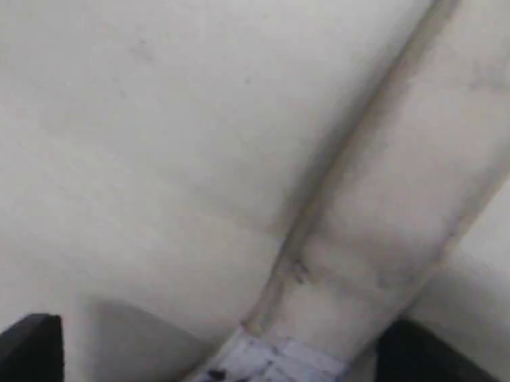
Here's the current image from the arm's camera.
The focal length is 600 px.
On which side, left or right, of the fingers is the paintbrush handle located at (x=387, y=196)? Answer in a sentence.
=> Horizontally, the paintbrush handle located at (x=387, y=196) is offset from the gripper to the right.
